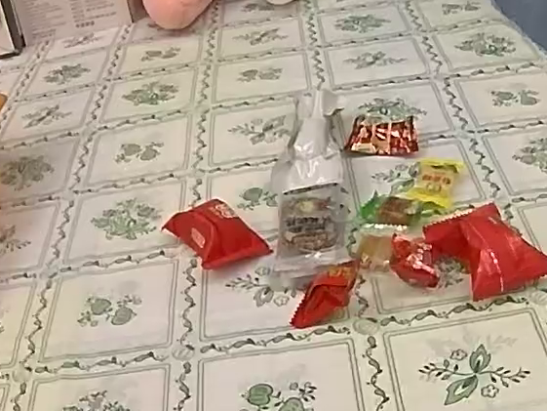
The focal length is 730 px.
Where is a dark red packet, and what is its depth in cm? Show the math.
Pixel: (330, 291)
Edge pixels: (310, 326), (345, 262)
Apparent size = √((345 − 310)² + (326 − 262)²) = 73 px
Physical size ≈ 4.0 cm
Depth = focal length × physical size / apparent size = 730 × 4.0 / 73 = 40.0 cm
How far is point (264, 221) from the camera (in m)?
0.479
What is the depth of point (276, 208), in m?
0.488
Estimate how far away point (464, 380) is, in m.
0.365
